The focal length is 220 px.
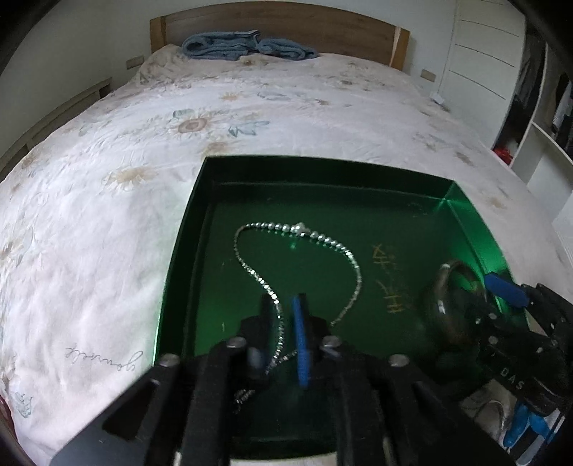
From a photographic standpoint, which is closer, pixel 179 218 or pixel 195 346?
pixel 195 346

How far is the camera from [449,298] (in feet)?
0.44

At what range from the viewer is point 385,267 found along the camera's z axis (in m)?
0.17

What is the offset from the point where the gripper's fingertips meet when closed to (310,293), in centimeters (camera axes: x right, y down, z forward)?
(1.8, 0.1, 1.6)

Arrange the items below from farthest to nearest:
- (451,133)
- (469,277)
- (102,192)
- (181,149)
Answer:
1. (451,133)
2. (181,149)
3. (102,192)
4. (469,277)

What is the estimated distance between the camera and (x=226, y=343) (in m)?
0.08

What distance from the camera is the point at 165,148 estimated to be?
0.850 ft

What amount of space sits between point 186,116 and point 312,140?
0.25 metres

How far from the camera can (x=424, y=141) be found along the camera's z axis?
1.189ft

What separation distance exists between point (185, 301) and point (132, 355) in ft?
0.18

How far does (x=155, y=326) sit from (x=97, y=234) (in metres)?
0.12

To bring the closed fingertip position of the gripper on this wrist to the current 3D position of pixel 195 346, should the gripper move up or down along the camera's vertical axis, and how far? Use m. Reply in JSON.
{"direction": "down", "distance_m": 0.031}

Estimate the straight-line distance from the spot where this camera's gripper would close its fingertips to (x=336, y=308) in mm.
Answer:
39

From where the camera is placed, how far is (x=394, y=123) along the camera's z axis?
40.1 centimetres

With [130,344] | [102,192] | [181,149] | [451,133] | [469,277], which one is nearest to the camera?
[130,344]

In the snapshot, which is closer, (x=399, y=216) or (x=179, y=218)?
(x=179, y=218)

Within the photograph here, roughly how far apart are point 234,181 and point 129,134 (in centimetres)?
29.7

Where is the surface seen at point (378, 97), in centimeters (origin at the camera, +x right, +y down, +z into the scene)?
(32.3, -48.9, 58.2)

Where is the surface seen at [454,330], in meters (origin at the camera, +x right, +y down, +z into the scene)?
(0.121, 0.063, 0.111)

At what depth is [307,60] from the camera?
2.922 ft

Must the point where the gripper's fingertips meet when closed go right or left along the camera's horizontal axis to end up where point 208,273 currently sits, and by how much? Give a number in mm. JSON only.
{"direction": "left", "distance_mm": 54}

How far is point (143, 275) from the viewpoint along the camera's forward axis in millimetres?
142

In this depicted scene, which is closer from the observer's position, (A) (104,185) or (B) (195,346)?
(B) (195,346)

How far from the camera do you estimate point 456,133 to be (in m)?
0.50

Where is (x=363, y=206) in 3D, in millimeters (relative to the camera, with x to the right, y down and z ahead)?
(79, -35, 208)

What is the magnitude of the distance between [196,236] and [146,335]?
0.269 ft
